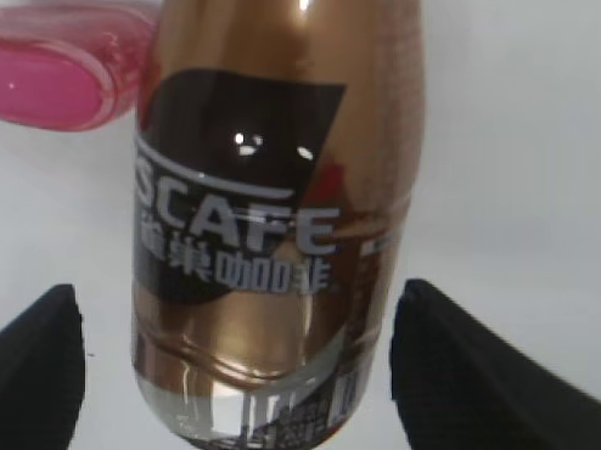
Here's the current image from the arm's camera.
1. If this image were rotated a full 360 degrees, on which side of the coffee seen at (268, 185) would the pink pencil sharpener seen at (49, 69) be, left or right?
Left.
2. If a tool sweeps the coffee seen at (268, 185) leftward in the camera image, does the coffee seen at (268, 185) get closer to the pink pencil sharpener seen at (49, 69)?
Yes.
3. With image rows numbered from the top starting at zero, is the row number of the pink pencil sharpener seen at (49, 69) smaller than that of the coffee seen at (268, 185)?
Yes.
